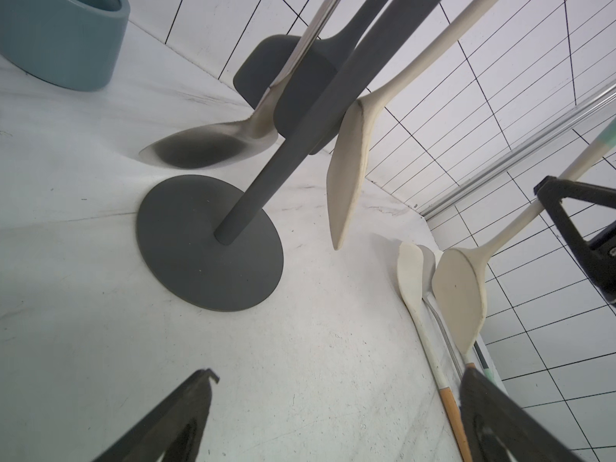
Query: Camera-to-pixel <106, 396> range?
A. 31.7 cm
B. 15.3 cm
Result: B
Query: Camera-to-pixel <561, 415> range?
A. 31.7 cm
B. 51.0 cm
Result: B
Query: Camera-to-pixel <321, 281> range?
A. 55.9 cm
B. 96.0 cm
C. 164.7 cm
D. 32.6 cm
Result: D
